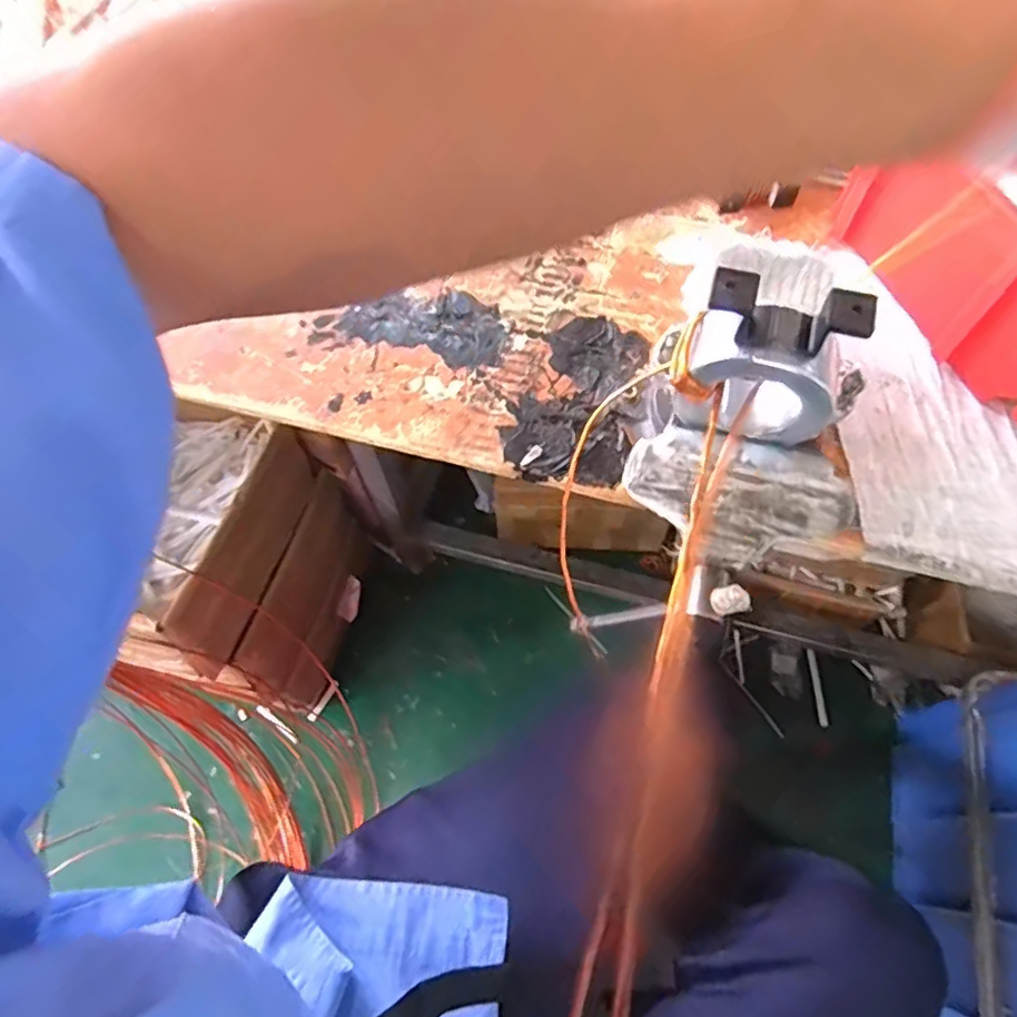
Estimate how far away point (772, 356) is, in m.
0.277
